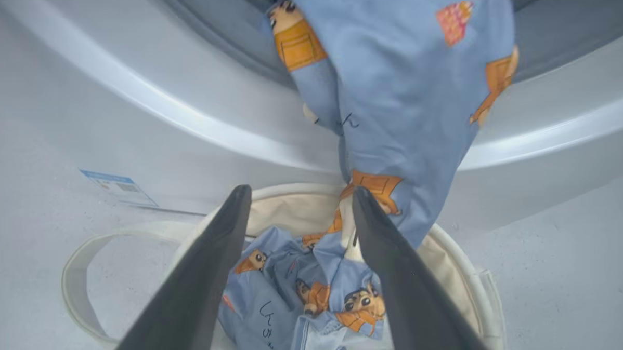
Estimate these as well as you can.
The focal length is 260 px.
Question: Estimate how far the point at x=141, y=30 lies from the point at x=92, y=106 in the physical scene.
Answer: About 9.7 centimeters.

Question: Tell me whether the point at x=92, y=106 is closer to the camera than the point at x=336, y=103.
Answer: No.

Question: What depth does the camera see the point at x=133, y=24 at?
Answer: About 15.5 centimeters.

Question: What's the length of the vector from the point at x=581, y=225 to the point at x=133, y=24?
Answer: About 96.5 centimeters.

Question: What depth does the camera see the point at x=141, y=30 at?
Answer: About 15.8 centimeters.

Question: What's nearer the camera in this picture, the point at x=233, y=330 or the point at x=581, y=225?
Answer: The point at x=233, y=330.

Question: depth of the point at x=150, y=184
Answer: About 33.9 centimeters.

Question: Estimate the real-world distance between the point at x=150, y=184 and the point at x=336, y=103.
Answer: About 30.0 centimeters.

